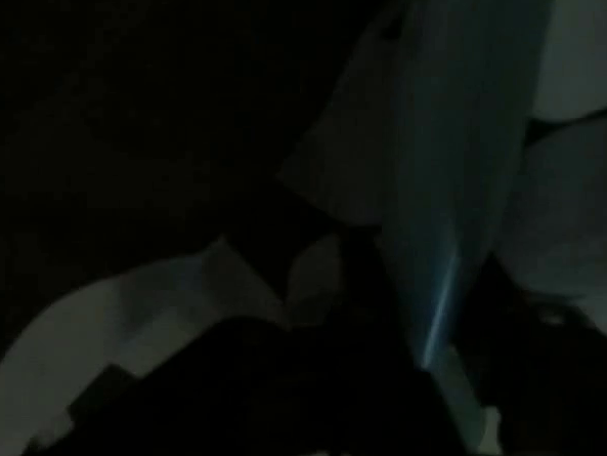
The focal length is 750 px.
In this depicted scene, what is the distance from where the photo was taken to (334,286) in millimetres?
191

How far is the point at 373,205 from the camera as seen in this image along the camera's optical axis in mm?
183

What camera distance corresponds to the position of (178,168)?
152 millimetres

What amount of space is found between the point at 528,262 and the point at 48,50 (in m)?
0.134

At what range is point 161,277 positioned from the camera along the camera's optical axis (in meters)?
0.161

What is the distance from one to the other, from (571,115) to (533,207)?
27 millimetres

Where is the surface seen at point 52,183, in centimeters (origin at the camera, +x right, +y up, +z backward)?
(-5.1, 0.9, -15.0)

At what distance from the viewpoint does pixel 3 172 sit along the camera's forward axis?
0.150 metres

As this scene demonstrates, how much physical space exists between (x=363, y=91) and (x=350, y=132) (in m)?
0.011

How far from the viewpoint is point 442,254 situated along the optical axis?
13.7 centimetres

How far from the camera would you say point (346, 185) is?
7.07 inches

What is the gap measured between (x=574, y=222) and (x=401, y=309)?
0.242ft

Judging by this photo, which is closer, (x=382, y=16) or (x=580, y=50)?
(x=382, y=16)

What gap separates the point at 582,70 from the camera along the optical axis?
0.172 metres

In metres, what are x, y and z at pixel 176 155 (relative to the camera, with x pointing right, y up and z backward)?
(-0.026, 0.015, -0.150)

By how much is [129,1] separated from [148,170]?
3.4cm

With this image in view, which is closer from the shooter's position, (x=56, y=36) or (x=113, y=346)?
(x=56, y=36)

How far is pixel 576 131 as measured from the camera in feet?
0.600

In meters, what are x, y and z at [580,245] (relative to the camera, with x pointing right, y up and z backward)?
(0.073, -0.004, -0.202)

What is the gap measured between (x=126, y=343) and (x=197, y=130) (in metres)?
0.051
